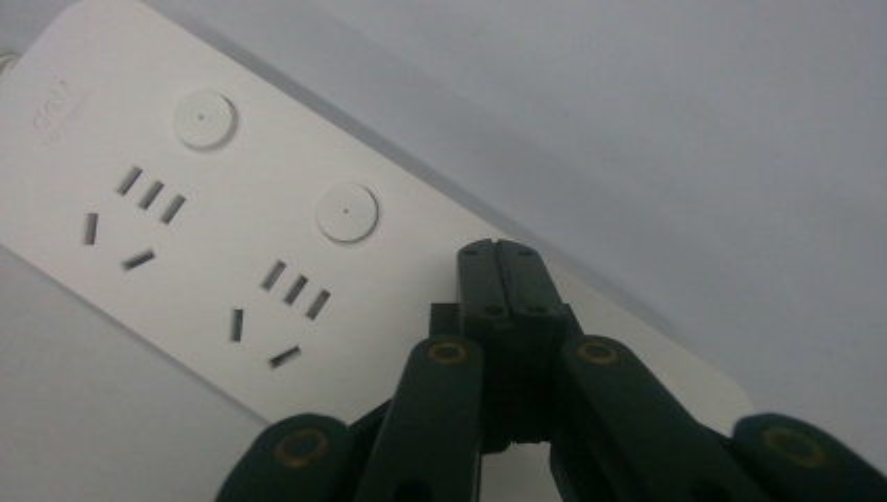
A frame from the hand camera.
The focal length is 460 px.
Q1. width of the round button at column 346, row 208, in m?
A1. 0.014 metres

